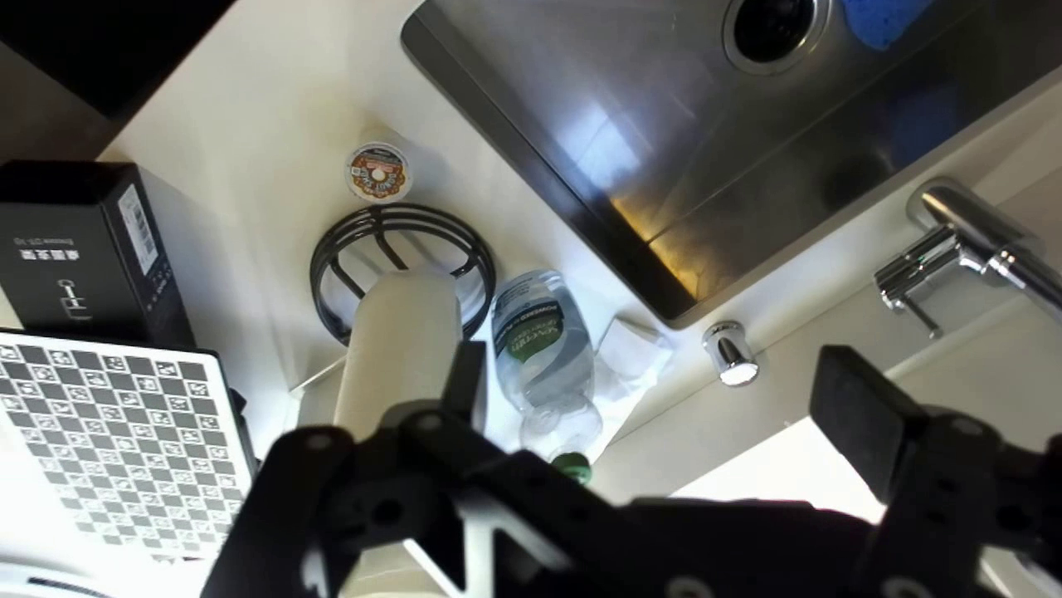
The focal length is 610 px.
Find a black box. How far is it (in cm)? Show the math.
Pixel: (86, 272)
Edges: (95, 336), (99, 162)
Span in the image = sqrt((99 - 95)^2 + (336 - 162)^2) = 174 px
Real span: about 13.0 cm
Distance from the camera = focal length * real span / span in the image = 610 * 13.0 / 174 = 45.6 cm
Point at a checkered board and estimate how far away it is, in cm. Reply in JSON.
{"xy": [119, 412], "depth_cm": 50.1}
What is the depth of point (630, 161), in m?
0.718
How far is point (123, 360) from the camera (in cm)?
46.4
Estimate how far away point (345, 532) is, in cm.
11.0
